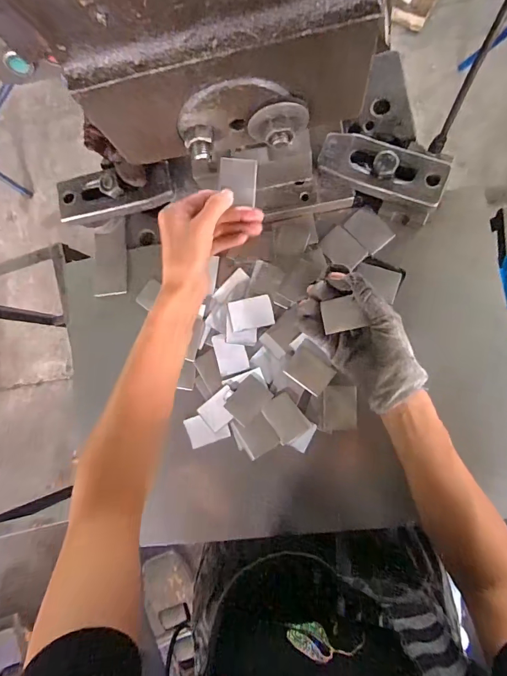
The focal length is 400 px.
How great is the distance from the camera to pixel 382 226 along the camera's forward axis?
443mm

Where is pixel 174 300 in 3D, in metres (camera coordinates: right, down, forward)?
(-0.067, -0.032, 0.338)

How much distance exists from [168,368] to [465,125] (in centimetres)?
134.9

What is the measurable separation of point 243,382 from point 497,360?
28.0 centimetres

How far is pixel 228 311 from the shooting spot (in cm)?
44.5

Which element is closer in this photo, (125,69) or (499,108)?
(125,69)

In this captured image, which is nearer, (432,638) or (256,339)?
(432,638)

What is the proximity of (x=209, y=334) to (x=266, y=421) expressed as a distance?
11.9cm

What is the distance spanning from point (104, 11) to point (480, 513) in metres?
0.436

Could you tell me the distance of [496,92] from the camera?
120.1cm

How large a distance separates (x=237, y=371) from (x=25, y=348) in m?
1.245

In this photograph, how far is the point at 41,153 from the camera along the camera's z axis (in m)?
1.479

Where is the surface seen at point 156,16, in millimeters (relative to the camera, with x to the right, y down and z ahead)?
(-46, -152, 189)

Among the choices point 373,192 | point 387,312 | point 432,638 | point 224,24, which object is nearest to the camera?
point 224,24

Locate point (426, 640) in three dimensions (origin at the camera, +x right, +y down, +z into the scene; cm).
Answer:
(10.9, 19.0, 25.0)

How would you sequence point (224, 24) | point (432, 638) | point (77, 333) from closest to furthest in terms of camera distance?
1. point (224, 24)
2. point (432, 638)
3. point (77, 333)

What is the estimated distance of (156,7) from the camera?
0.604 feet

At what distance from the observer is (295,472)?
17.93 inches

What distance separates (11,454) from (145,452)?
4.293 ft

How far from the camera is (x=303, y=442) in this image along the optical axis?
1.418ft

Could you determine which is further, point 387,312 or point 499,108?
point 499,108

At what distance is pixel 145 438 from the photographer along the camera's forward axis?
12.93 inches

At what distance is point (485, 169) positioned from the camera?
1.229 m
